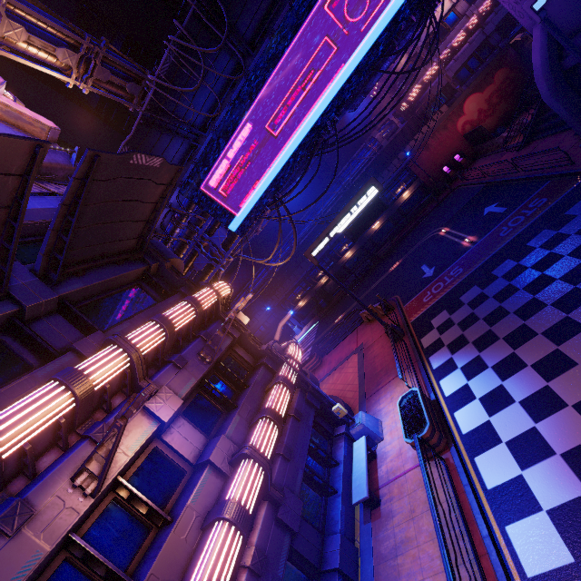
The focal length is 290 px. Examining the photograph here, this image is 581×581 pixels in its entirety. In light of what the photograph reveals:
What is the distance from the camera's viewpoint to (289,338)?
4119cm

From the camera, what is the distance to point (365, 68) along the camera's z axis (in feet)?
45.6

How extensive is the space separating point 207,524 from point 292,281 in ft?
119

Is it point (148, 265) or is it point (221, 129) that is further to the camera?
point (221, 129)

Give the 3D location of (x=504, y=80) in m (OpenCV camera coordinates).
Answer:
(22.30, -21.92, 30.30)

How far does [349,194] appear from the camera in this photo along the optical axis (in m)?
36.8

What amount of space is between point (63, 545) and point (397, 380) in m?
12.4

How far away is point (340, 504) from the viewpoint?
983cm

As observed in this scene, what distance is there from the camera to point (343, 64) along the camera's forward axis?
13.8 meters

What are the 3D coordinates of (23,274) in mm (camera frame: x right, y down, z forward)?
(-7442, -442, 8086)

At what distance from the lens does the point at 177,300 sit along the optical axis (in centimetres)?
1177

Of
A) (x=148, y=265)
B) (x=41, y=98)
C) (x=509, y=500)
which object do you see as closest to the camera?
(x=509, y=500)

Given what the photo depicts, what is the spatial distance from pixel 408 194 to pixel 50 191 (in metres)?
35.0

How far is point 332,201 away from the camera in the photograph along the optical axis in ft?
120

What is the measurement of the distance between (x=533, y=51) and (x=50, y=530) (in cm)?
2582

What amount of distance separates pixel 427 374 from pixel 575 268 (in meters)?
6.38

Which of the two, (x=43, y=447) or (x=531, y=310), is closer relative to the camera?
(x=43, y=447)

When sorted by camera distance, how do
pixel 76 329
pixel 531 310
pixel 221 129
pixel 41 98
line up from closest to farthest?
pixel 76 329 → pixel 531 310 → pixel 221 129 → pixel 41 98

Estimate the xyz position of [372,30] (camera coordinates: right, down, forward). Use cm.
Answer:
(374, -1184, 1323)

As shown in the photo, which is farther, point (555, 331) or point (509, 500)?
point (555, 331)

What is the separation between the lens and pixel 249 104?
1448cm

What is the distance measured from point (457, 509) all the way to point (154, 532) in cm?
731

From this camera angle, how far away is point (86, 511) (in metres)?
5.68
